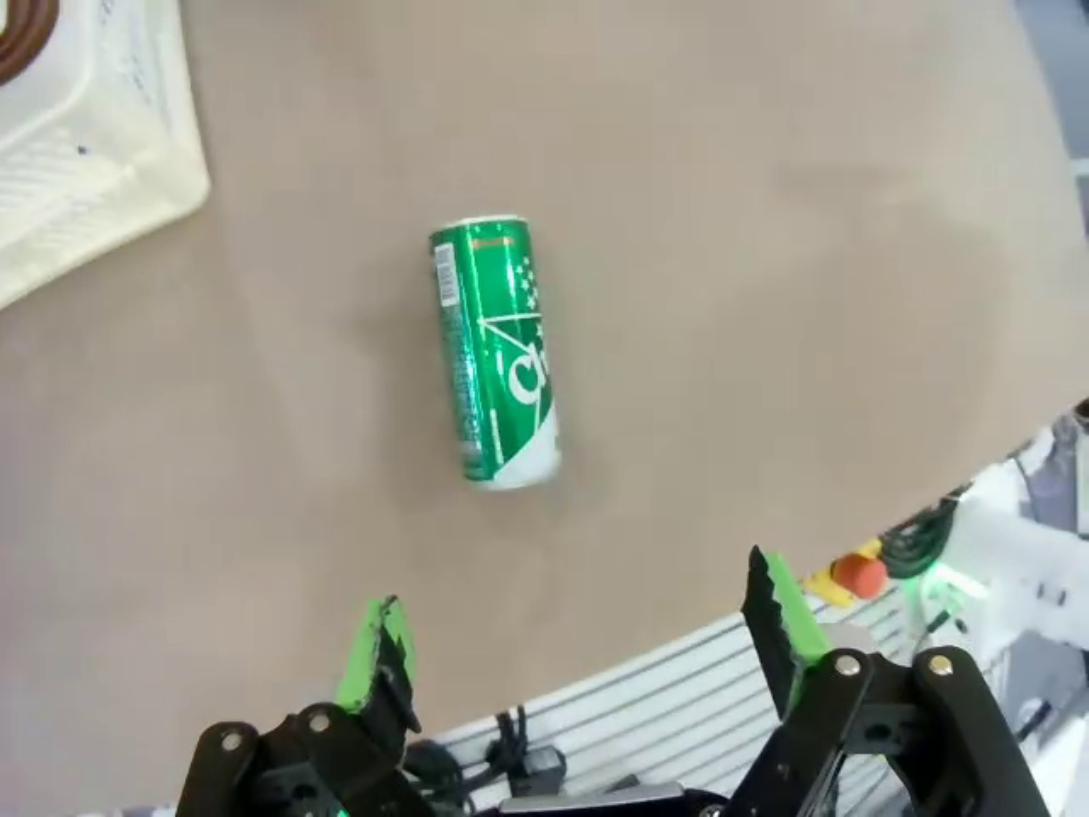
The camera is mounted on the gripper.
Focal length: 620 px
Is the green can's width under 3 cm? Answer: no
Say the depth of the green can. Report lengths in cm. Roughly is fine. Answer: approx. 29 cm
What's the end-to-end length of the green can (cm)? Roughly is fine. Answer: approx. 13 cm
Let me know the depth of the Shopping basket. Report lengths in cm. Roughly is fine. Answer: approx. 17 cm
